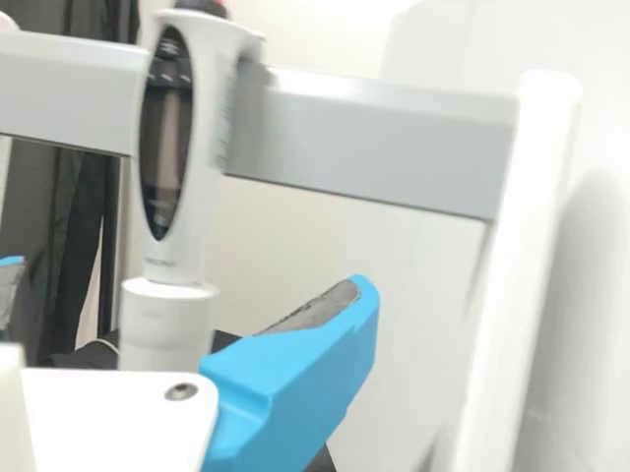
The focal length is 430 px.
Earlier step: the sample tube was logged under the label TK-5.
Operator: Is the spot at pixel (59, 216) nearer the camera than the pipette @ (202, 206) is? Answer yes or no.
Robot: no
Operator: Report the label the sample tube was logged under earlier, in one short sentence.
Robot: The sample tube was logged under the label TK-5.
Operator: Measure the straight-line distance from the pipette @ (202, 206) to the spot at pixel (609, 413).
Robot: 185 mm
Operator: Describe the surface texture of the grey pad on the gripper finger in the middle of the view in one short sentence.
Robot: The grey pad looks rough and uneven.
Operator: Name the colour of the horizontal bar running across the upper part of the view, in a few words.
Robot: Light grey
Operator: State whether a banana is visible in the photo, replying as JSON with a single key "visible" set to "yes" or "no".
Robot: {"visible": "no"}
